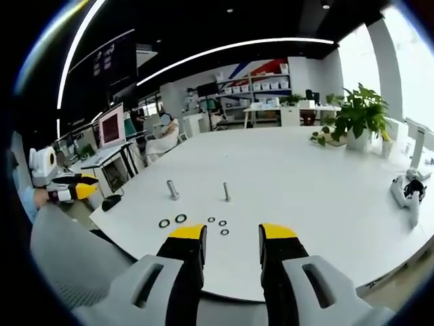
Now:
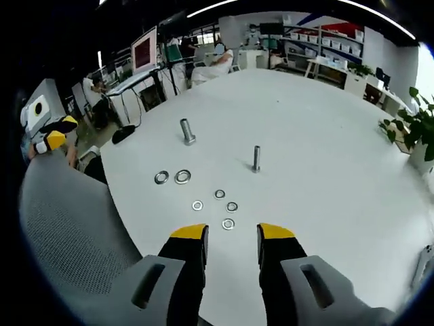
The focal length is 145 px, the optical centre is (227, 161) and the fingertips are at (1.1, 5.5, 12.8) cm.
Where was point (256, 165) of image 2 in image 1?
[228, 197]
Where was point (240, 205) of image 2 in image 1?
[228, 220]
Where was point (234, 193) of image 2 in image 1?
[221, 216]
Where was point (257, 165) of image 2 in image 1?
[228, 196]
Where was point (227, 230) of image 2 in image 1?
[225, 236]
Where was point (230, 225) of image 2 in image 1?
[226, 233]
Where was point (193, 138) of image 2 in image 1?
[177, 195]
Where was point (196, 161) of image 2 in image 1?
[186, 207]
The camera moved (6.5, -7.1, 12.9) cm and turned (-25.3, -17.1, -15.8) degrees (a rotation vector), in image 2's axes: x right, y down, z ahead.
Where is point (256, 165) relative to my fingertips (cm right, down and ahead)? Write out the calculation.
Match in image 1: (228, 197)
Lens distortion: small
Corrected for the turn = (228, 197) rotated by (25.3, 17.1, 15.8) degrees = (271, 138)
Shift in y = 138 - 165 = -27 px
Pixels from centre = 138 - 161 = -23 px
Depth = (focal length * move down - pixels from centre * move ahead) / shift = (145 * (-7.1) - (-23) * 12.9) / (-27) = (-1029.5 - (-296.7)) / (-27) = -732.8 / (-27) = 27.1 cm
Right of the camera: about 5.6 cm
Down from the camera: about 0.7 cm
Offset = (right, down, depth) - fingertips = (5.6, 0.7, 27.1) - (1.1, 5.5, 12.8) = (4.5, -4.8, 14.3) cm
Is that point where the fingertips would close? no
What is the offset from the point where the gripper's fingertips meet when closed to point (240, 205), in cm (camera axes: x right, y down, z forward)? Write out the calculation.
Match in image 1: (228, 220)
Lens distortion: too large to triangulate
Estimated depth: about 23.0 cm
Right of the camera: about 2.2 cm
Down from the camera: about 7.2 cm
Offset = (right, down, depth) - fingertips = (2.2, 7.2, 23.0) - (1.1, 5.5, 12.8) = (1.1, 1.7, 10.2) cm
Is that point where the fingertips would close? no
